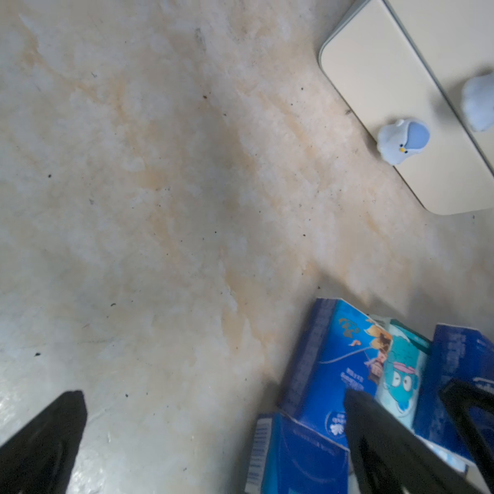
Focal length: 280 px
**Needed: the hand-frame displacement taking the fingertips to the blue packet at (299,464).**
4.3 centimeters right; 7.6 centimeters down; 2.1 centimeters forward

